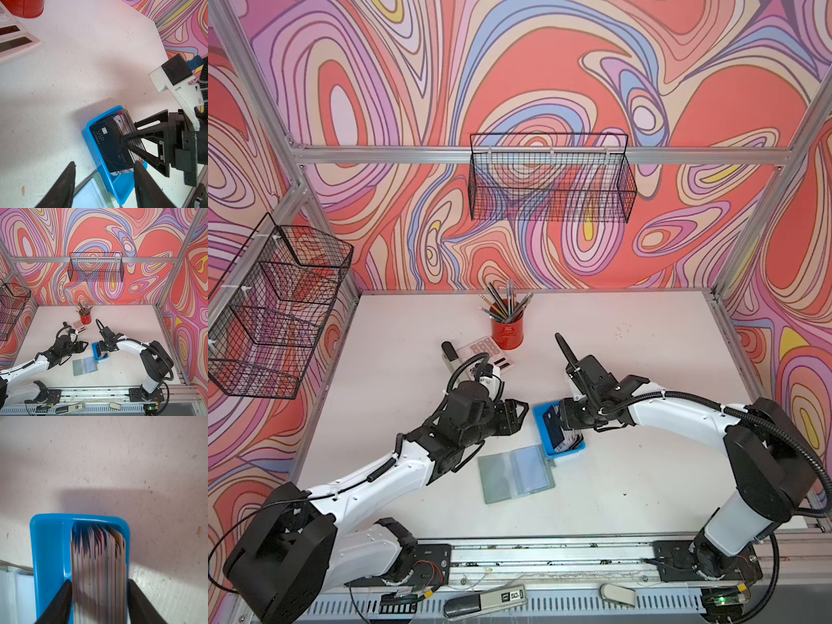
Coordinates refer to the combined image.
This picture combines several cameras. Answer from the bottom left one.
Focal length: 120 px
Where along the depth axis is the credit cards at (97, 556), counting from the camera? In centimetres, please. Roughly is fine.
Its depth is about 8 centimetres.

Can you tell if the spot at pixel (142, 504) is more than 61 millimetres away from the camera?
Yep

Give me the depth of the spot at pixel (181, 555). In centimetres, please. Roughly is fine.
12 centimetres, roughly.

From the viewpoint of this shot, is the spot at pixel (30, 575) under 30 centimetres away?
Yep

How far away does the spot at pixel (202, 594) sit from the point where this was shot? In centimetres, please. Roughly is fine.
It's about 12 centimetres away.

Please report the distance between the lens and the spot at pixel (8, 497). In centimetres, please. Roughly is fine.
16 centimetres or so.

